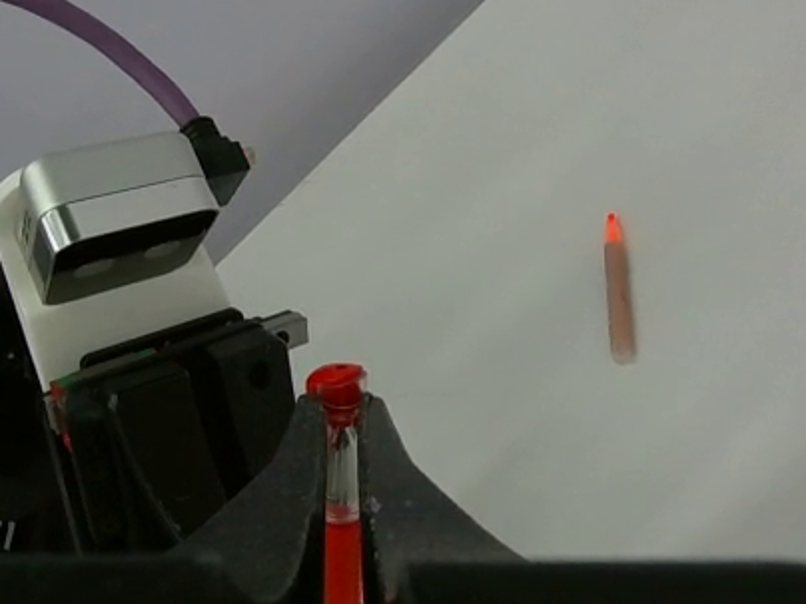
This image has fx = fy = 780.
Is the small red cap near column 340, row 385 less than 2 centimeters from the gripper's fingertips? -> yes
